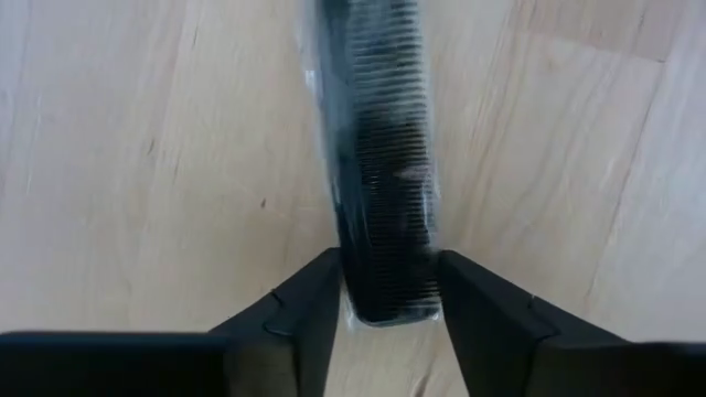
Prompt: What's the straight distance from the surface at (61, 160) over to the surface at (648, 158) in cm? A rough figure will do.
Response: ~15 cm

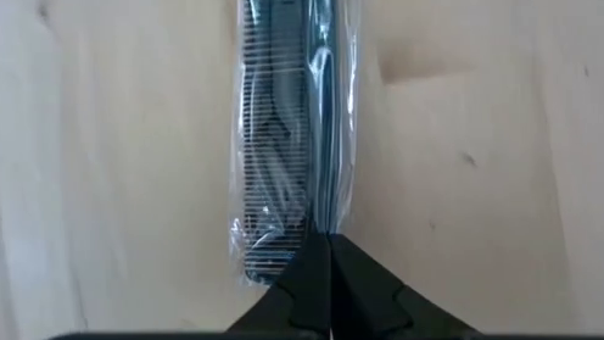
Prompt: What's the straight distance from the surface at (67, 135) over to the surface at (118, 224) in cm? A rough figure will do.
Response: ~4 cm

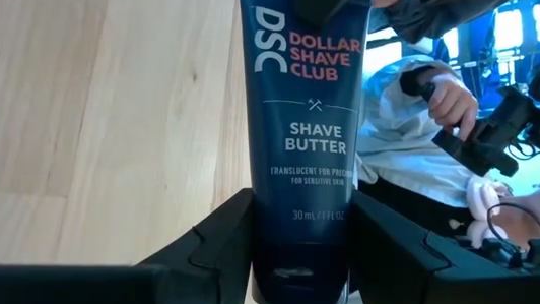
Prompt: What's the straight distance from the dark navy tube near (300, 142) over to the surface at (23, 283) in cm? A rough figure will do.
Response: ~7 cm

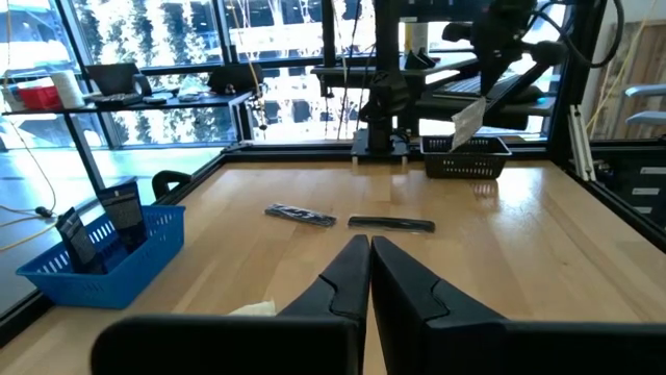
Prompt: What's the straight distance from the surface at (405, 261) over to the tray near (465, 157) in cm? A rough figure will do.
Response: ~57 cm

